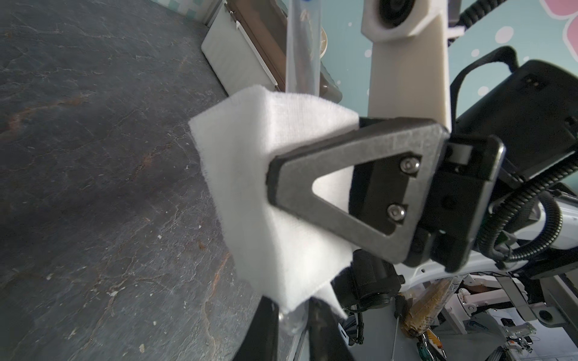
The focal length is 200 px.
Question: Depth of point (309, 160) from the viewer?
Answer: 6.4cm.

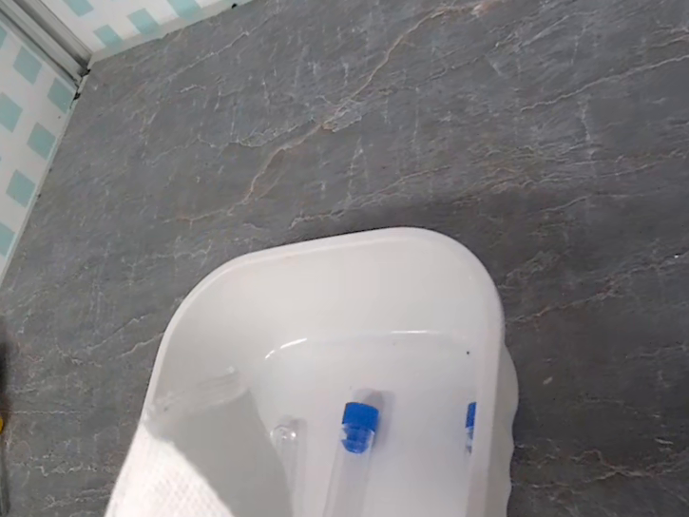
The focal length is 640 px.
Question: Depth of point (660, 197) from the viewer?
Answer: 32.0cm.

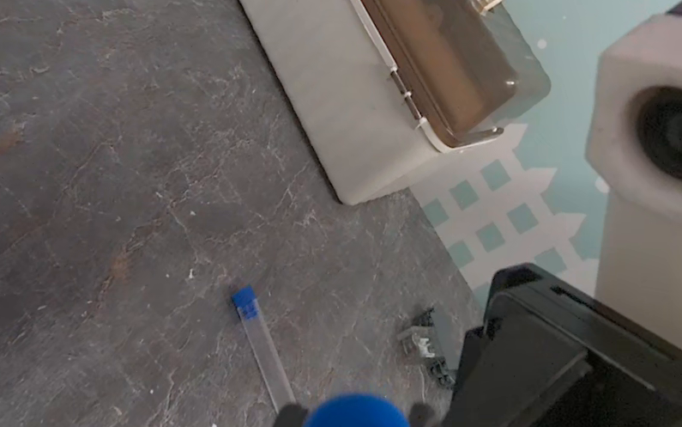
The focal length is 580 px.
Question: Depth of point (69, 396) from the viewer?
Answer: 32.4cm.

